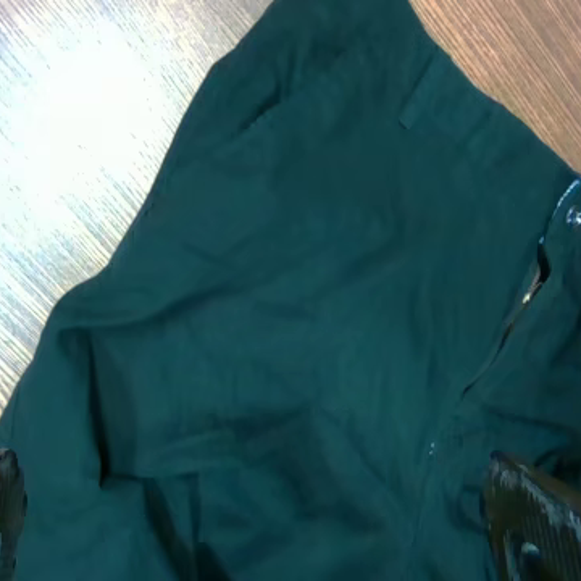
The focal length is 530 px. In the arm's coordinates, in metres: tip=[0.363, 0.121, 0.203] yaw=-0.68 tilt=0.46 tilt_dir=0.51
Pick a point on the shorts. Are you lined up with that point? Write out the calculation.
Shorts: at (383, 305)
Going straight down, the gripper lands at: (189, 340)
Error right in the picture ≈ 0.119 m
Error up in the picture ≈ 0.019 m
Picture right, in the arm's axes = (cos(yaw), sin(yaw)) = (cos(-0.68), sin(-0.68)) = (0.778, -0.629)
Picture up, in the arm's axes = (-sin(yaw), cos(yaw)) = (0.629, 0.778)
Move = error right · picture right + error up · picture up = 0.119 · (0.778, -0.629) + 0.019 · (0.629, 0.778) = (0.105, -0.060) m
Target = tip + move = (0.363, 0.121) + (0.105, -0.060) = (0.468, 0.061) m
Length of the move = √(0.105² + (-0.060)²) = 0.121 m
Lined up (within 0.02 m)? 0.121 ≥ 0.02, so no
